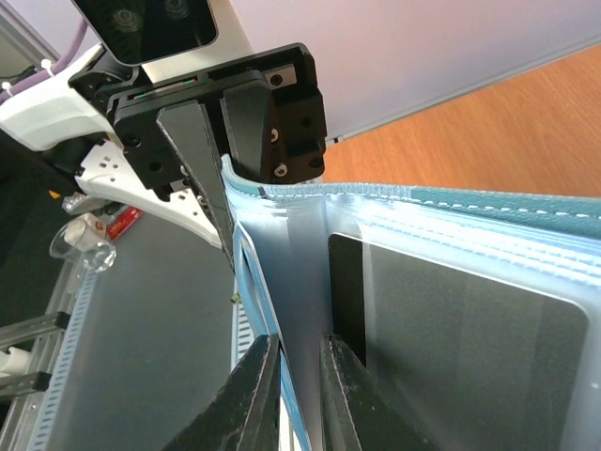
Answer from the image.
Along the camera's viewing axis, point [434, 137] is 60.3 cm out.
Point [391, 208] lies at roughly 8.7 cm from the camera.
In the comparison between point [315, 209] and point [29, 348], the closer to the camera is point [315, 209].
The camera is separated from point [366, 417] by 5.5 cm.
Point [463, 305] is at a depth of 8.3 cm.
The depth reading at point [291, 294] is 10.8 cm.
